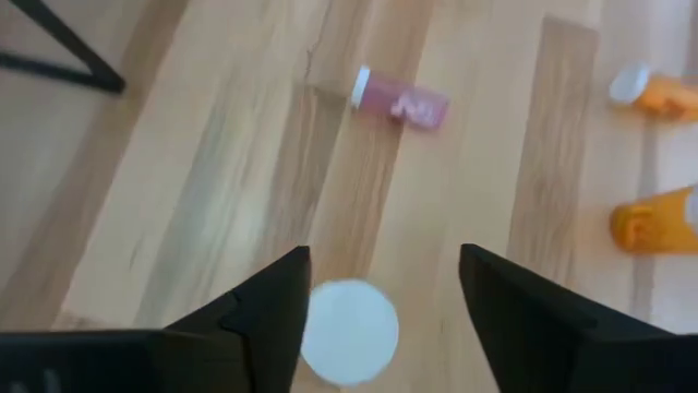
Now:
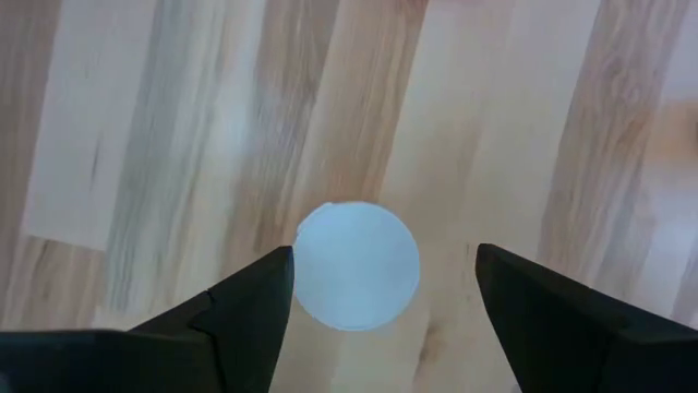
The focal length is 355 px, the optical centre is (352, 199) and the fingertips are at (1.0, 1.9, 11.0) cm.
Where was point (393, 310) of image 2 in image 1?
[376, 367]
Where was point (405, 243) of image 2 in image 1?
[387, 315]
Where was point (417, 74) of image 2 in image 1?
[395, 188]
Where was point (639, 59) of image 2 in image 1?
[558, 177]
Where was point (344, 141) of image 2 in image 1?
[339, 235]
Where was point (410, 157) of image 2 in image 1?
[392, 248]
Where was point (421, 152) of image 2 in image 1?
[400, 245]
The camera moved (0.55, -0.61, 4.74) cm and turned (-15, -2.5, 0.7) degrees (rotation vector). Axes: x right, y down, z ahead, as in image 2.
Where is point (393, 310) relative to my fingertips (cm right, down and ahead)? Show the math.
In image 1: (376, 367)
Lens distortion: small
Corrected for the turn = (376, 367) rotated by (15, 2.5, -0.7) degrees = (390, 264)
Shift in y = 264 - 310 = -46 px
Pixels from centre = 264 - 199 = 65 px
Depth = (focal length · move down - pixels from centre · move ahead) / shift = (355 · (-0.61) - 65 · 4.74) / (-46) = (-216.55 - 308.1) / (-46) = -524.65 / (-46) = 11.4 cm
Right of the camera = (x - centre x) · depth / focal length = (393 - 352) · 11.4 / 355 = 1.3 cm
Down from the camera = (y - centre y) · depth / focal length = (310 - 199) · 11.4 / 355 = 3.6 cm
Offset = (right, down, depth) - fingertips = (1.3, 3.6, 11.4) - (1.0, 1.9, 11.0) = (0.3, 1.7, 0.4) cm
Would the fingertips close on that exact spot? maybe
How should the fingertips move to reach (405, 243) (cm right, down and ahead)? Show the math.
In image 1: (387, 315)
Lens distortion: small
Corrected for the turn = (387, 315) rotated by (15, 2.5, -0.7) degrees = (402, 218)
Shift in y = 218 - 243 = -25 px
Pixels from centre = 218 - 199 = 19 px
Depth = (focal length · move down - pixels from centre · move ahead) / shift = (355 · (-0.61) - 19 · 4.74) / (-25) = (-216.55 - 90.06) / (-25) = -306.61 / (-25) = 12.3 cm
Right of the camera = (x - centre x) · depth / focal length = (405 - 352) · 12.3 / 355 = 1.8 cm
Down from the camera = (y - centre y) · depth / focal length = (243 - 199) · 12.3 / 355 = 1.5 cm
Offset = (right, down, depth) - fingertips = (1.8, 1.5, 12.3) - (1.0, 1.9, 11.0) = (0.8, -0.4, 1.3) cm
Would the fingertips close on that exact spot? maybe
